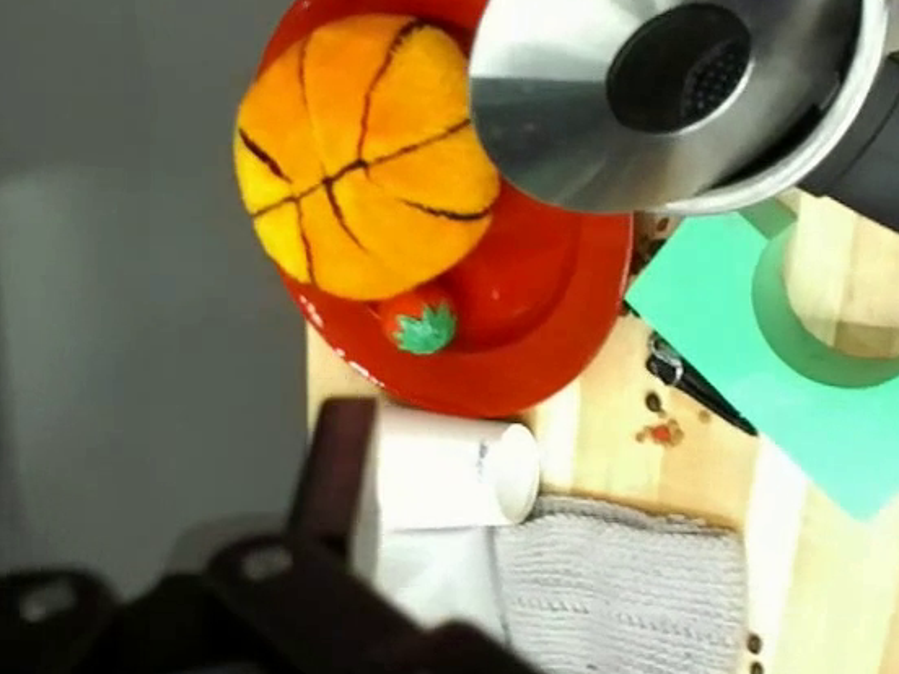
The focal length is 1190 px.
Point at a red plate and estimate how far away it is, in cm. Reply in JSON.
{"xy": [535, 284], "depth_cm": 63.9}
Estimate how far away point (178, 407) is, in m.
2.450
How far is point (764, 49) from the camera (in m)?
0.299
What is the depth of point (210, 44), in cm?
207.1
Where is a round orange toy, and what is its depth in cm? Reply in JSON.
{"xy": [368, 181], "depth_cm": 56.5}
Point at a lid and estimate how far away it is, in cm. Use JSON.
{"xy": [665, 31], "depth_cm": 29.4}
